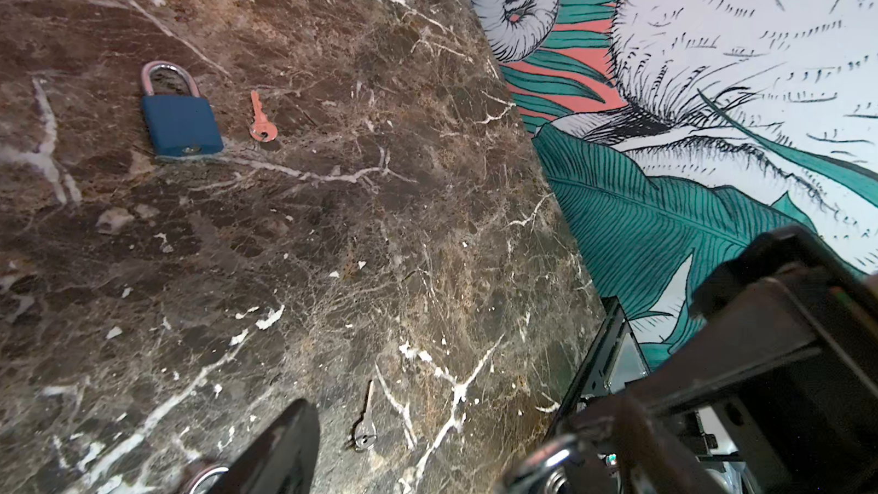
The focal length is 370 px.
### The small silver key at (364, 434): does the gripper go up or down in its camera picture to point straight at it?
down

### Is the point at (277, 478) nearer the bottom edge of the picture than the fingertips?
Yes

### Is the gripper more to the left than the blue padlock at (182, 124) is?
No

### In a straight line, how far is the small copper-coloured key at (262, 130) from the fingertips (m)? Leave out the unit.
0.276

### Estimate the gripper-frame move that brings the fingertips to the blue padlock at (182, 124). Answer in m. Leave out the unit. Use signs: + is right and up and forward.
[-0.183, 0.024, 0.181]

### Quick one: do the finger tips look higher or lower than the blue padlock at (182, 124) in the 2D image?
Lower

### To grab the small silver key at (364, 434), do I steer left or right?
left

